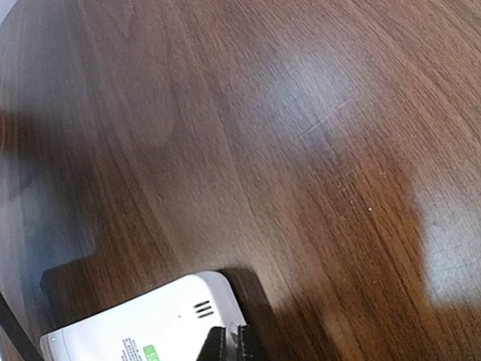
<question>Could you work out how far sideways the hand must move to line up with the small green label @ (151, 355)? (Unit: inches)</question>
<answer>left 1.2</answer>
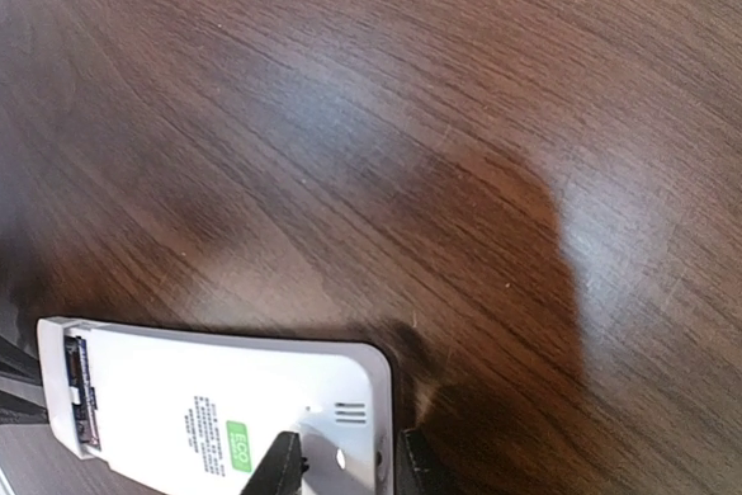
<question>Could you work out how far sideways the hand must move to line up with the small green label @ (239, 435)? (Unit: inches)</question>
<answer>left 1.1</answer>
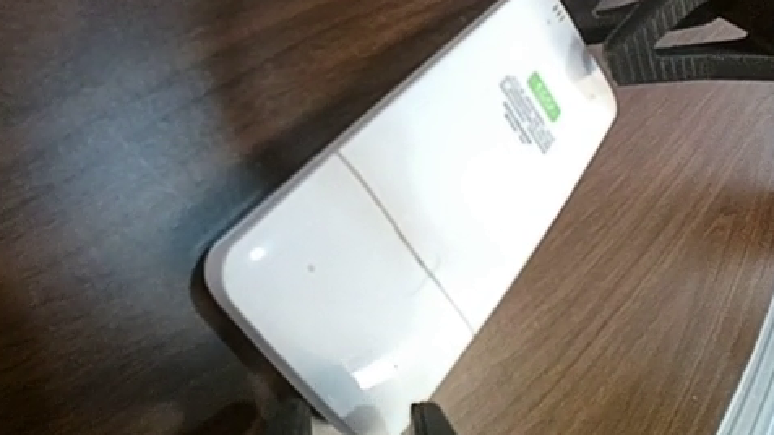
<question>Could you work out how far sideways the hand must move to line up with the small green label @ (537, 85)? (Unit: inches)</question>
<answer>right 2.0</answer>
